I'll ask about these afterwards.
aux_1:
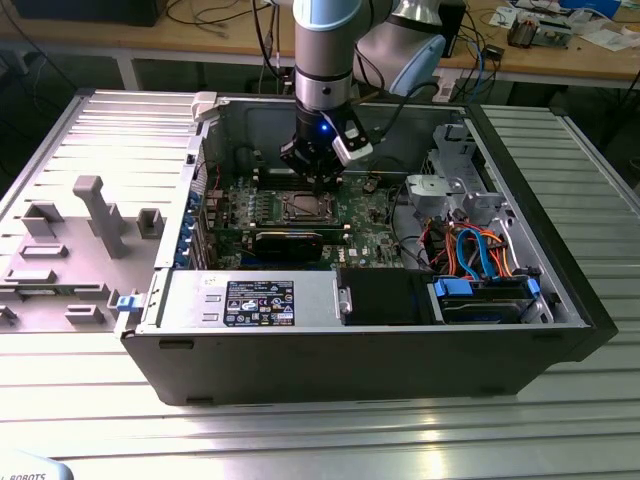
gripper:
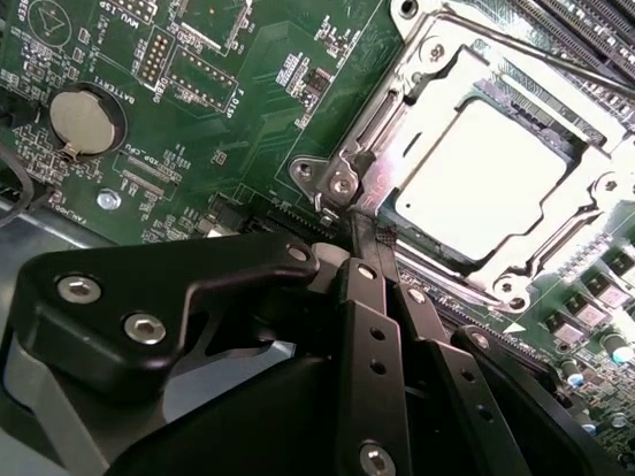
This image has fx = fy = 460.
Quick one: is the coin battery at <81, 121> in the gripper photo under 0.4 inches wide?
No
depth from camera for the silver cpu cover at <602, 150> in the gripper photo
5.4 inches
